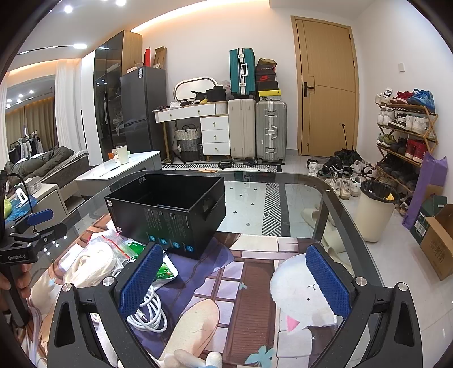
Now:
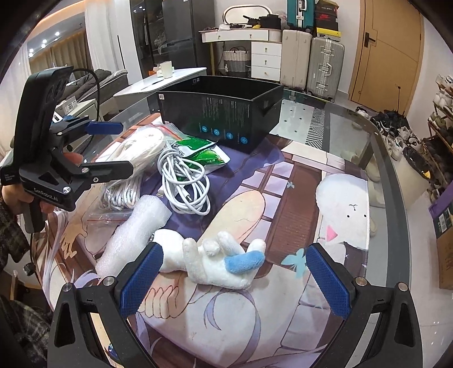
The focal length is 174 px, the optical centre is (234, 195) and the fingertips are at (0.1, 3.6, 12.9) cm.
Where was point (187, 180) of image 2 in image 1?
[139, 303]
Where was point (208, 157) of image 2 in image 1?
[158, 272]
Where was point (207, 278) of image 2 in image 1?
out of view
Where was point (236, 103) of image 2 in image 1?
[174, 215]
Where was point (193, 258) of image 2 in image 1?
out of view
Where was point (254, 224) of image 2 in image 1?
[211, 333]
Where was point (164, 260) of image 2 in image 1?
out of view
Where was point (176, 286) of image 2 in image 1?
out of view
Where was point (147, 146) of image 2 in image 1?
[100, 265]
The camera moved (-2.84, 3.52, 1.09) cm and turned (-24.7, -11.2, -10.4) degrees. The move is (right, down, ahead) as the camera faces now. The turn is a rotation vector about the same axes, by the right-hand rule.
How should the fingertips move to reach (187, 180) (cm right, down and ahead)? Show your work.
Match in image 1: (139, 303)
Lens distortion: too large to triangulate
Depth ≈ 17.1 cm
Right of the camera ≈ -4.8 cm
Down from the camera ≈ -1.6 cm
Offset = (right, down, depth) - fingertips = (-4.8, -1.6, 17.1) - (0.1, 3.6, 12.9) = (-4.9, -5.2, 4.2) cm
Between the fingers? no
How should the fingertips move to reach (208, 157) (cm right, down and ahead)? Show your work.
Match in image 1: (158, 272)
Lens distortion: too large to triangulate
Depth ≈ 19.4 cm
Right of the camera ≈ -3.0 cm
Down from the camera ≈ -4.4 cm
Offset = (right, down, depth) - fingertips = (-3.0, -4.4, 19.4) - (0.1, 3.6, 12.9) = (-3.1, -8.0, 6.5) cm
Between the fingers? no
